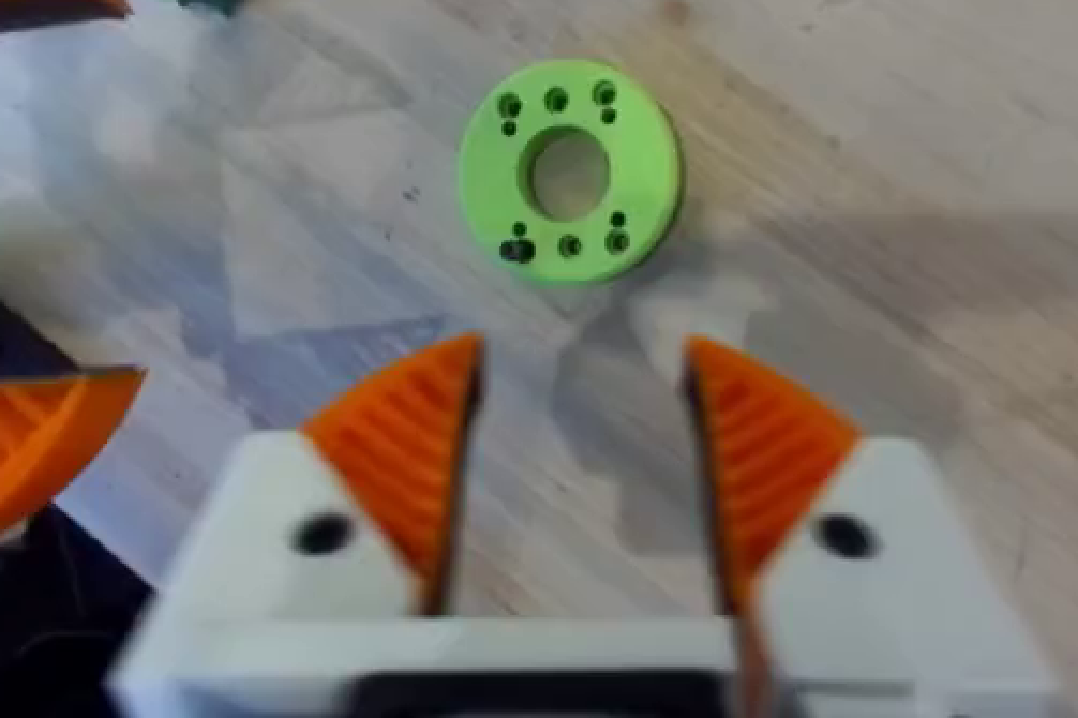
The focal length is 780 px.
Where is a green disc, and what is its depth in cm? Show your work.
Pixel: (564, 95)
Edges: (570, 61), (570, 281)
Span in the image = 281 - 61 = 220 px
True span ~ 8.6 cm
Depth = focal length * true span / span in the image = 780 * 8.6 / 220 = 30.5 cm
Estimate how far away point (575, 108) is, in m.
0.31
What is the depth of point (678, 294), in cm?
32.5
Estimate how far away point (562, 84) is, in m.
0.31
